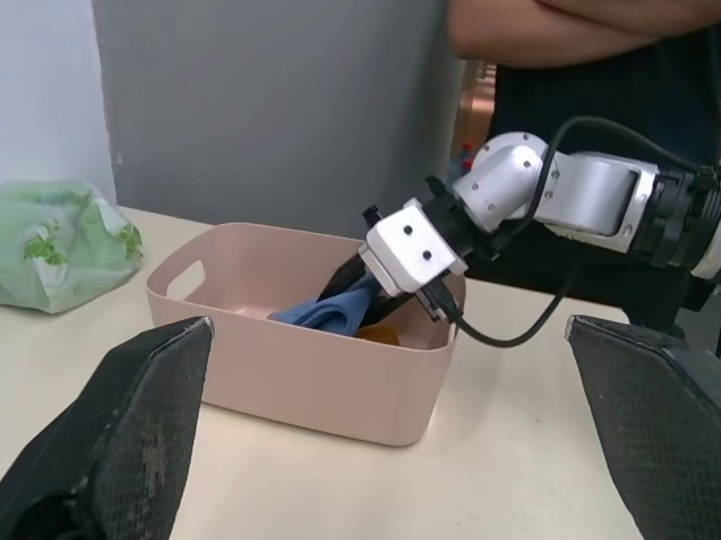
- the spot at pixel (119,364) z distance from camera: 72 mm
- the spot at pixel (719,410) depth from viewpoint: 64 mm
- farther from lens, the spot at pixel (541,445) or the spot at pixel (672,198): the spot at pixel (541,445)
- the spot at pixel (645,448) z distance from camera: 78 mm
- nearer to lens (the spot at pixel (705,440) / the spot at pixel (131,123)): the spot at pixel (705,440)
